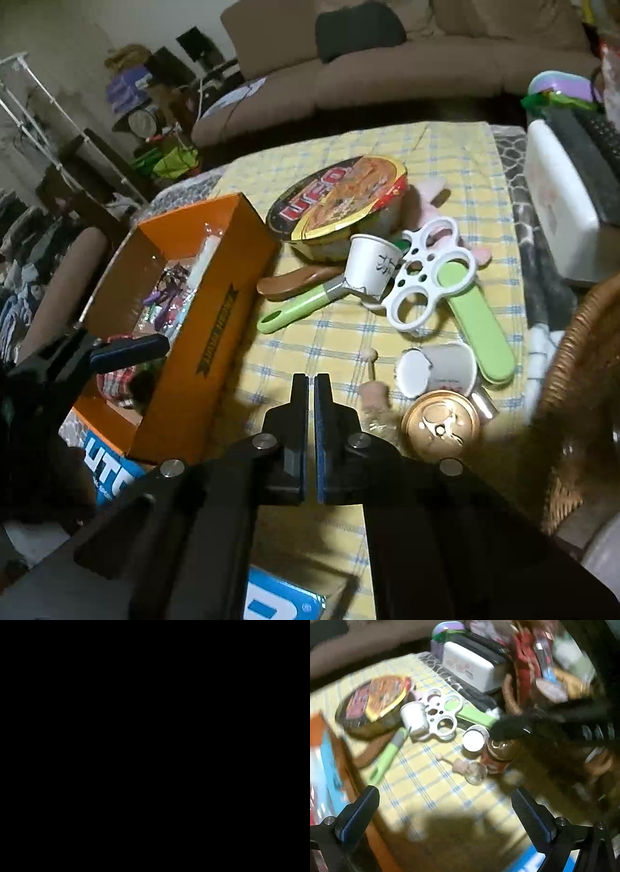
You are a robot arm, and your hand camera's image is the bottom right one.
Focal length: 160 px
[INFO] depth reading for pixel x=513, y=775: 0.274 m
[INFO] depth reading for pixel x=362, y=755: 0.235 m
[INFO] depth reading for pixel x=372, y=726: 0.226 m
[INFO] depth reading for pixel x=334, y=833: 0.050 m
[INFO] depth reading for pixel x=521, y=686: 0.337 m
